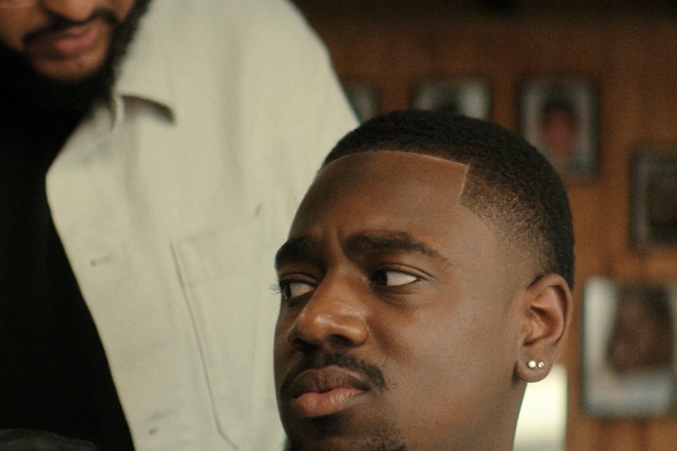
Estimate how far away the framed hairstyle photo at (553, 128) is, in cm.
427.0
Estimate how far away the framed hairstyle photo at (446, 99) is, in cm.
430.5
